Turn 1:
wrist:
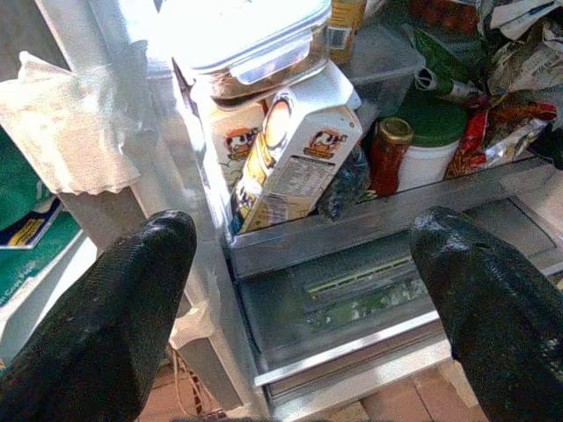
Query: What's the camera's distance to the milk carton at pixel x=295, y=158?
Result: 34.0 cm
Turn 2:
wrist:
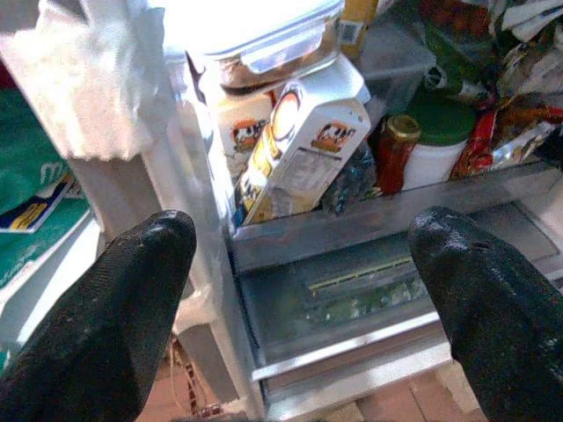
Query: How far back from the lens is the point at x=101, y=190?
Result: 12.7 cm
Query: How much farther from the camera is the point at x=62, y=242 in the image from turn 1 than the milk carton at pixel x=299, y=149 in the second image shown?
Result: 6.3 cm
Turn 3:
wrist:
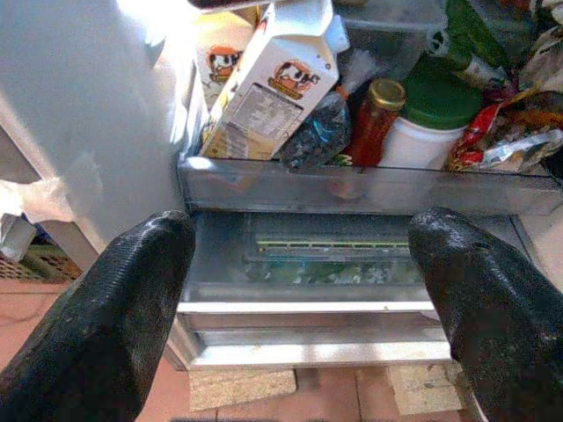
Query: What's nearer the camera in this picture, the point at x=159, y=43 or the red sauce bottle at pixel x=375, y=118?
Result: the point at x=159, y=43
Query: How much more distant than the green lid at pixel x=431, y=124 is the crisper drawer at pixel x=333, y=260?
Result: 10.3 cm
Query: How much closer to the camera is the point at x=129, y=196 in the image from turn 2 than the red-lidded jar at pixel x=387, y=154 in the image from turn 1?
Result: 26.4 cm
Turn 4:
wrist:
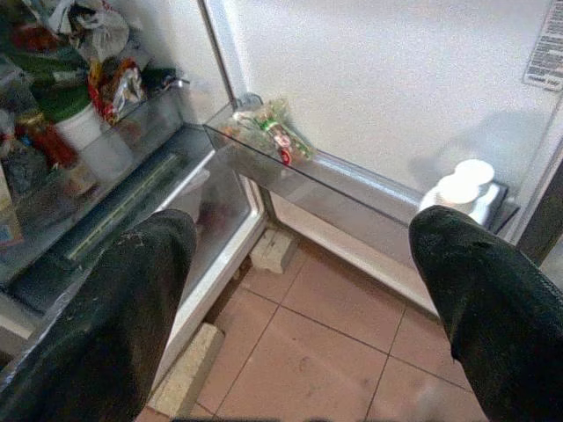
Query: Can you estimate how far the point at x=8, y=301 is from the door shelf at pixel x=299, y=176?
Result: 46.6 cm
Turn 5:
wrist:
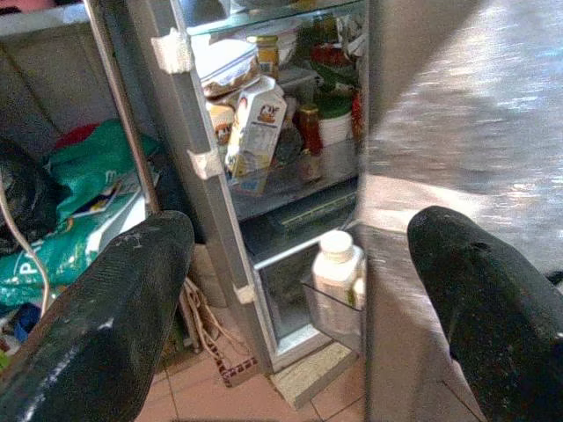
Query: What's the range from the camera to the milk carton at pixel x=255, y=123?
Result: 63.5 cm
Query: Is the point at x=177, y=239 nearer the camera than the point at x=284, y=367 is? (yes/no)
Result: yes
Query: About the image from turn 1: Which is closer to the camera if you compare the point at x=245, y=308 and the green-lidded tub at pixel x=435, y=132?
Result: the green-lidded tub at pixel x=435, y=132
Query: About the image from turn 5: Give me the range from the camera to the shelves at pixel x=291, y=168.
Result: 71.0 cm
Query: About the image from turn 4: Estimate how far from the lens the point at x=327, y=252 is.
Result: 96.2 cm
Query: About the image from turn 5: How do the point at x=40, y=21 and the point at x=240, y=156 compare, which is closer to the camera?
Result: the point at x=40, y=21
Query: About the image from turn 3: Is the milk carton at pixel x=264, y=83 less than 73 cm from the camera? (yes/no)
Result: yes
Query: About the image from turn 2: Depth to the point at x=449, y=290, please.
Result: 8.2 cm
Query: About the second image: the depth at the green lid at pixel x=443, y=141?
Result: 40.5 cm
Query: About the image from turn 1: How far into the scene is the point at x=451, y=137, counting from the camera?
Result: 40.9 cm
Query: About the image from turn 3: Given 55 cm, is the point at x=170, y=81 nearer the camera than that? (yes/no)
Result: yes
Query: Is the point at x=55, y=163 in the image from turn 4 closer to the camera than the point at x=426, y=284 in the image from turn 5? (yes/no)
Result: no
